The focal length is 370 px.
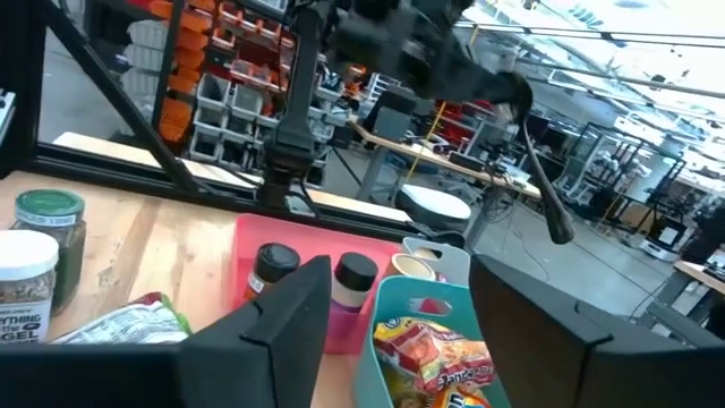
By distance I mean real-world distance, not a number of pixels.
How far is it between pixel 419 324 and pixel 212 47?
2346 mm

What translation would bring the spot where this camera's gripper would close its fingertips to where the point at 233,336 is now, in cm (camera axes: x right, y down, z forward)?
(-3.2, 0.3, -4.9)

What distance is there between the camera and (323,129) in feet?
7.532

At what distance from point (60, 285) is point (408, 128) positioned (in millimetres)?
2440

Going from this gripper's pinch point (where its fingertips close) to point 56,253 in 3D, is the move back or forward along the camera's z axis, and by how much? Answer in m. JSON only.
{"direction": "forward", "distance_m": 0.155}

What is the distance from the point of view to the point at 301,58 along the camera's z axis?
2.000 feet

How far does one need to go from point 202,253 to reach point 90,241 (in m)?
0.128

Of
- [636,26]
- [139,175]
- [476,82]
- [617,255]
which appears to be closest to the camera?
[476,82]

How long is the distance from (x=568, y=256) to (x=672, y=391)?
16.466 feet

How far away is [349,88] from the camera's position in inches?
91.56

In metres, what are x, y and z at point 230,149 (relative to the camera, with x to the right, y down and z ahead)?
(-0.814, -0.344, 2.212)

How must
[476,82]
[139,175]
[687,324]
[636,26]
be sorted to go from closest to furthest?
[476,82]
[139,175]
[687,324]
[636,26]

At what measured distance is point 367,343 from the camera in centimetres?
35.8

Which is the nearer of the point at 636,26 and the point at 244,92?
the point at 244,92

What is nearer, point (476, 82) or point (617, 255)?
point (476, 82)

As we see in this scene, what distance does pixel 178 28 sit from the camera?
2.152 m

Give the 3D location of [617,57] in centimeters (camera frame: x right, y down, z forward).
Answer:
(322.2, -188.9, 460.3)

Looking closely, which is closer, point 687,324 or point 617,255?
point 687,324

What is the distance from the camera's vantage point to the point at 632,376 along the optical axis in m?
0.050

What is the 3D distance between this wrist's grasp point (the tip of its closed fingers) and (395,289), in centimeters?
29.6

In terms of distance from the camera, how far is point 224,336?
2.36 inches

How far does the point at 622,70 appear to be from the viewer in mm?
4635

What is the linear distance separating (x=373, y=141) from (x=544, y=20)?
363.9cm

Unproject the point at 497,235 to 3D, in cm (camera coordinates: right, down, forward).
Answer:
(149.9, 33.2, 411.2)

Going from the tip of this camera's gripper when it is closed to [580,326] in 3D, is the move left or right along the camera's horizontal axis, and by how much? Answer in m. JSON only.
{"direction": "right", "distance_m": 0.027}

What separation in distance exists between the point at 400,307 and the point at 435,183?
405.6 cm

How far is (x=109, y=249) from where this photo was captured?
439 mm
